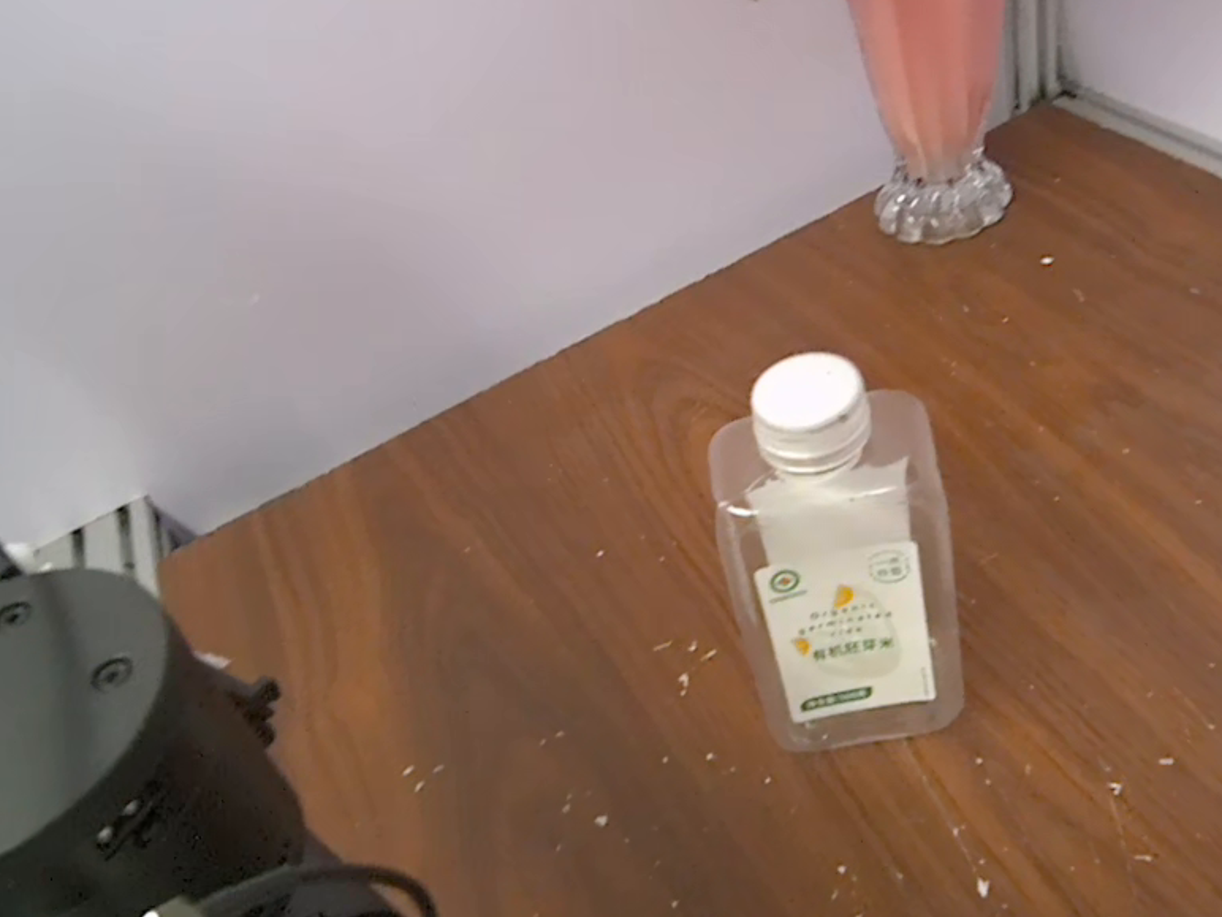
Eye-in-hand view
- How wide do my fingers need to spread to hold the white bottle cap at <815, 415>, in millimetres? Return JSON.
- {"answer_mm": 39}
